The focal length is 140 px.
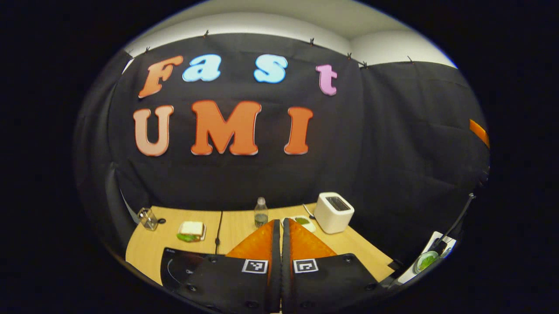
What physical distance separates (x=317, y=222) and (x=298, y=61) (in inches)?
37.31

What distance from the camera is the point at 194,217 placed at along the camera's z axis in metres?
0.540

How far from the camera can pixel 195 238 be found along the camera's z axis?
39.5 cm

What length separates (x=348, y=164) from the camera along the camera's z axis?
2.769ft

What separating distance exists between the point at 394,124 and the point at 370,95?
0.287 meters

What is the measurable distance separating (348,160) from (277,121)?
538 mm

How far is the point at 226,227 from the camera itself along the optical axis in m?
0.524

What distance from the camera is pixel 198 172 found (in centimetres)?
60.8

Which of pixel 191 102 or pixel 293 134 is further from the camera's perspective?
pixel 293 134

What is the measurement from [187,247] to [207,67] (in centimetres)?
92.0

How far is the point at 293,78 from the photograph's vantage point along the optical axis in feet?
2.042

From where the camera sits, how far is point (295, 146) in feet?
2.416

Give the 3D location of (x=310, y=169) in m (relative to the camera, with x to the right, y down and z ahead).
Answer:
(0.190, 0.068, 0.804)

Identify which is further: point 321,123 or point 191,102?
point 321,123

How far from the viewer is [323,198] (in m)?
0.592

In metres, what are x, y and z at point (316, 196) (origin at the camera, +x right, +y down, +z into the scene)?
(0.254, 0.287, 0.882)
